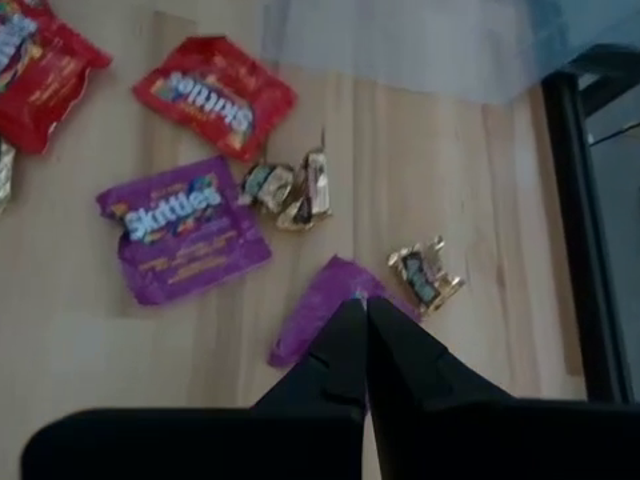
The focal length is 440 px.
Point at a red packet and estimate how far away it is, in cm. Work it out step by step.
Location: (211, 88)
Edges: (167, 58), (268, 132)
Apparent size = √((268 - 167)² + (132 - 58)²) = 125 px
Real size ≈ 7.9 cm
Depth = focal length · real size / apparent size = 440 · 7.9 / 125 = 27.8 cm
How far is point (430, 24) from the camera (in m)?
0.27
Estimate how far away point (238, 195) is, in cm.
26.1
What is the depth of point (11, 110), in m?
0.22
